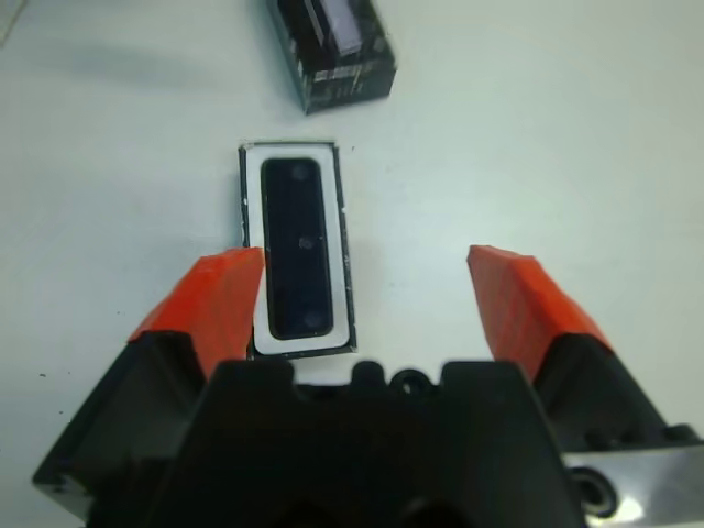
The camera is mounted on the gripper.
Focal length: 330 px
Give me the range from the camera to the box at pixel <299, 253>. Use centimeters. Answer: Roughly 15.2 cm
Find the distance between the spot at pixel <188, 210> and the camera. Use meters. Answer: Roughly 0.170 m
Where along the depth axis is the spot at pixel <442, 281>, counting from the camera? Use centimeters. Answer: Roughly 18.2 cm
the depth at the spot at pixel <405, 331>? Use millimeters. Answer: Roughly 174 mm
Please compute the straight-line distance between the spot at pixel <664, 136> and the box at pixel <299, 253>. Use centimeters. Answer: Roughly 26.1 cm
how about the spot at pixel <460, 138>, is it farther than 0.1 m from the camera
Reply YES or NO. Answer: YES
